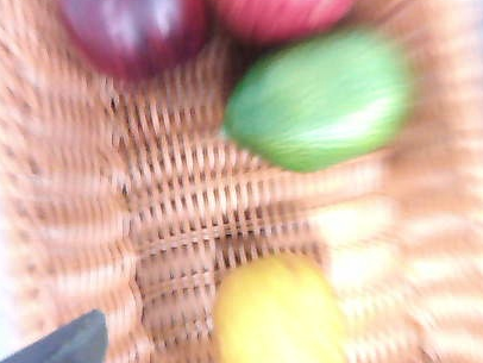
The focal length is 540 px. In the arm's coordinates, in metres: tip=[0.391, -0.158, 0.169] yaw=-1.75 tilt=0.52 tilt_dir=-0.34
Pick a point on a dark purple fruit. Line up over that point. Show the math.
Dark purple fruit: at (131, 1)
Where the gripper would land: (291, 302)
Offset right in the picture ≈ -0.062 m
Offset up in the picture ≈ 0.114 m
Picture right, in the arm's axes = (cos(yaw), sin(yaw)) = (cos(-1.75), sin(-1.75)) = (-0.178, -0.984)
Picture up, in the arm's axes = (-sin(yaw), cos(yaw)) = (0.984, -0.178)
Move = offset right × picture right + offset up × picture up = -0.062 × (-0.178, -0.984) + 0.114 × (0.984, -0.178) = (0.123, 0.041) m
Target = tip + move = (0.391, -0.158) + (0.123, 0.041) = (0.514, -0.117) m
Distance to move = √(0.123² + 0.041²) = 0.130 m
Lined up already (within 0.02 m)? 0.130 ≥ 0.02, so no
